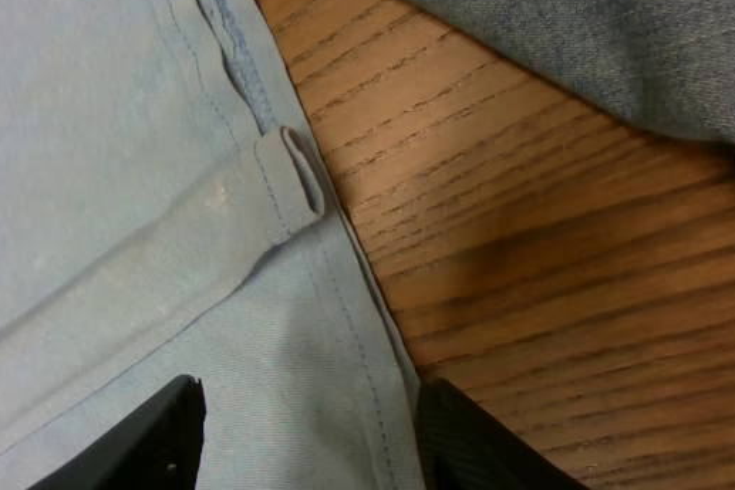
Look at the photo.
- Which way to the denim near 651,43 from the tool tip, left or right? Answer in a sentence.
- To bring the tool in line with the denim near 651,43, nudge it right.
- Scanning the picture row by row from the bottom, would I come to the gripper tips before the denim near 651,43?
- Yes.
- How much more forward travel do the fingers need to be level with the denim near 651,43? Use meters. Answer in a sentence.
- In the pointing direction, the distance still to close between the jaws and the denim near 651,43 is 0.033 m.
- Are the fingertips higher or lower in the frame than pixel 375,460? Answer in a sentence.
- In the frame, the fingertips appear higher than pixel 375,460.
